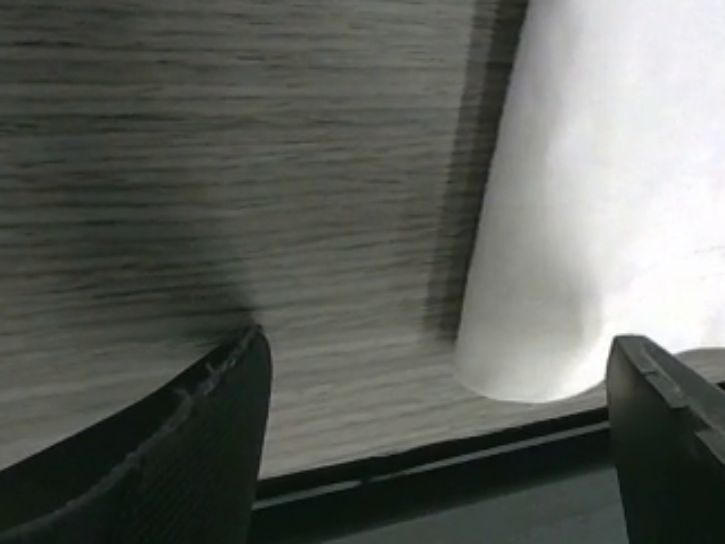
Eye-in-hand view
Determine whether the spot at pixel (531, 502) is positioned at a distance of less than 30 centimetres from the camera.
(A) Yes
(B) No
(A)

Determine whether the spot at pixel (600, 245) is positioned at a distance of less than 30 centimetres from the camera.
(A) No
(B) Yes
(B)

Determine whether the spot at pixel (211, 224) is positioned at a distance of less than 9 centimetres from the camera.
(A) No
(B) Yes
(A)

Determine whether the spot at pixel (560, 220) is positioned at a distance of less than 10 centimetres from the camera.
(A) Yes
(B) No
(B)

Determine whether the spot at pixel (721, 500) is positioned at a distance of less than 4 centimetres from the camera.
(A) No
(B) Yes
(A)

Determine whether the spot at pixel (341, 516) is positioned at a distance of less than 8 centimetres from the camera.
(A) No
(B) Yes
(A)

